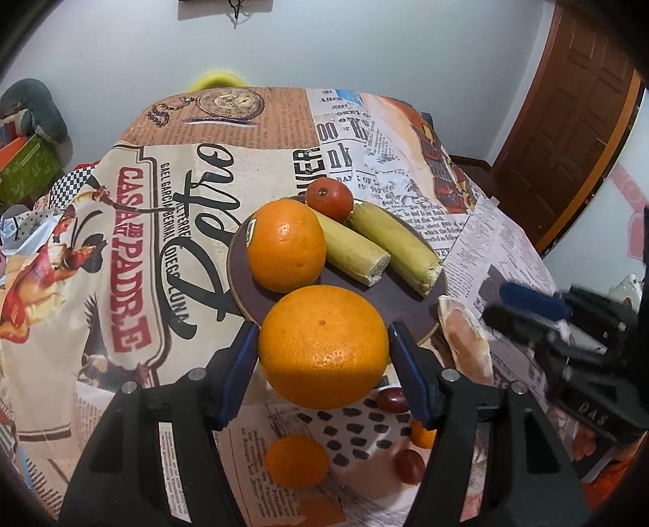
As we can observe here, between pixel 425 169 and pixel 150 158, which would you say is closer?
pixel 150 158

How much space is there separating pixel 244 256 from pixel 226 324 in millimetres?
57

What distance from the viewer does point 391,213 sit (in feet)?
0.903

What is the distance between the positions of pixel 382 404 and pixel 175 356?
154mm

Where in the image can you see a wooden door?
(568,122)

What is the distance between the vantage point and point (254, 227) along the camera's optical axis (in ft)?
0.526

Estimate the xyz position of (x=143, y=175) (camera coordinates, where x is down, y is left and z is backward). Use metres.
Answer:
(-0.117, 0.247, -0.257)

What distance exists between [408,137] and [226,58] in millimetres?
992

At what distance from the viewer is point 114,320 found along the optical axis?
149 millimetres

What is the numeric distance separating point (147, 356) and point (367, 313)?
0.170m

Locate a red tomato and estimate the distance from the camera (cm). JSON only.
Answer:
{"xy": [328, 199], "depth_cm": 23.3}

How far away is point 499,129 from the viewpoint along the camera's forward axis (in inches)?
59.74

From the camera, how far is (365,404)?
0.156 m

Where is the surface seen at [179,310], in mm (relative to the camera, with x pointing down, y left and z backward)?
(39, 116, -173)

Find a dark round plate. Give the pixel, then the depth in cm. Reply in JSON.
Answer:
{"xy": [404, 308], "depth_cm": 20.3}

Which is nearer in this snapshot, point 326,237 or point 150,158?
point 326,237

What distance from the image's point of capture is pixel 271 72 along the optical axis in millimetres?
908

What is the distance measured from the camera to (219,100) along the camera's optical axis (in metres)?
0.363

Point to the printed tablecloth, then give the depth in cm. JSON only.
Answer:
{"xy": [162, 227], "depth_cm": 22.8}

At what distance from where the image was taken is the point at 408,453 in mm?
126
